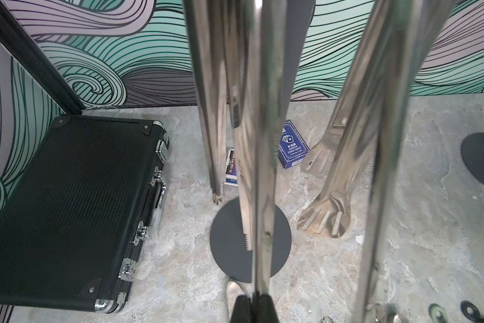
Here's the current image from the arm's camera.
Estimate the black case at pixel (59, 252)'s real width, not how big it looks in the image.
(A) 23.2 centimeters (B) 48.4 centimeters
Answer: (A)
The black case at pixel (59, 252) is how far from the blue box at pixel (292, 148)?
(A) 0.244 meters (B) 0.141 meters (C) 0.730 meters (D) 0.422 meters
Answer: (D)
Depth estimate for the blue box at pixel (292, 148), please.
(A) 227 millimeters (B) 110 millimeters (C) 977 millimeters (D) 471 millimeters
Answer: (D)
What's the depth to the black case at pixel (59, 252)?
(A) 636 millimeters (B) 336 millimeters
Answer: (B)
